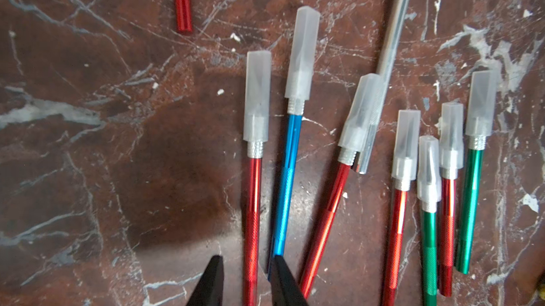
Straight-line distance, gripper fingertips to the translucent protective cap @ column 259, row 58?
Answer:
From the end effector fingertips to the translucent protective cap @ column 259, row 58 it is 3.5 inches.
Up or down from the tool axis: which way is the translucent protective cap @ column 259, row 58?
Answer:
In gripper coordinates, the vertical direction toward the translucent protective cap @ column 259, row 58 is up.
